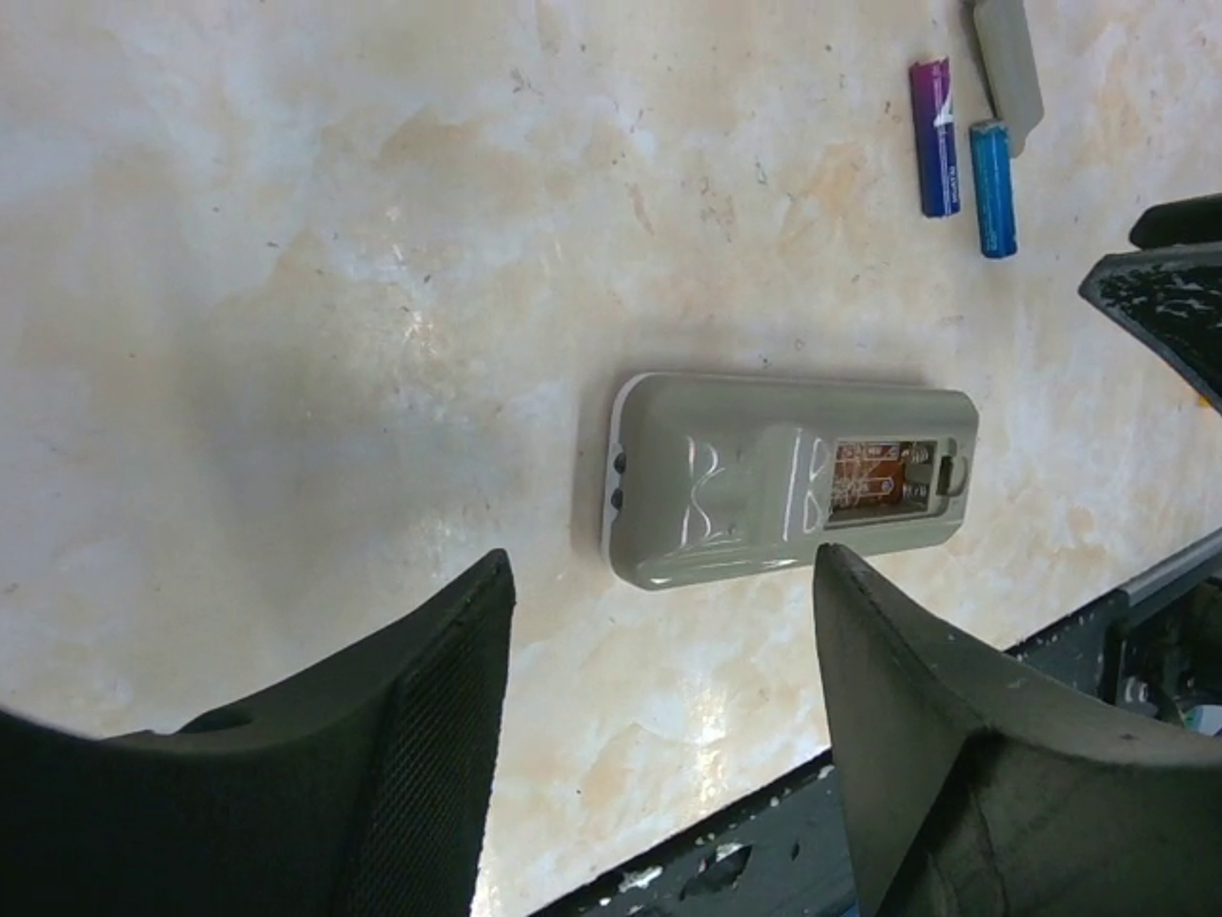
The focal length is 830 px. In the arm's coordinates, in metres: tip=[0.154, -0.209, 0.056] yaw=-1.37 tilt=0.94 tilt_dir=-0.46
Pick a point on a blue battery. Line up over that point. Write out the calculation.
Blue battery: pixel (991, 142)
Spot straight below the gripper: (539, 517)
Offset right in the image: about 0.154 m
Offset up in the image: about 0.097 m
Image right, in the arm's axes = (cos(yaw), sin(yaw)) = (cos(-1.37), sin(-1.37)) = (0.199, -0.980)
Image up, in the arm's axes = (-sin(yaw), cos(yaw)) = (0.980, 0.199)
Move = offset right * image right + offset up * image up = 0.154 * (0.199, -0.980) + 0.097 * (0.980, 0.199) = (0.126, -0.132) m
Goal = tip + move = (0.154, -0.209) + (0.126, -0.132) = (0.280, -0.341) m
Length of the move = sqrt(0.126^2 + (-0.132)^2) = 0.182 m
Lined up to begin with (within 0.02 m)? 0.182 >= 0.02, so no
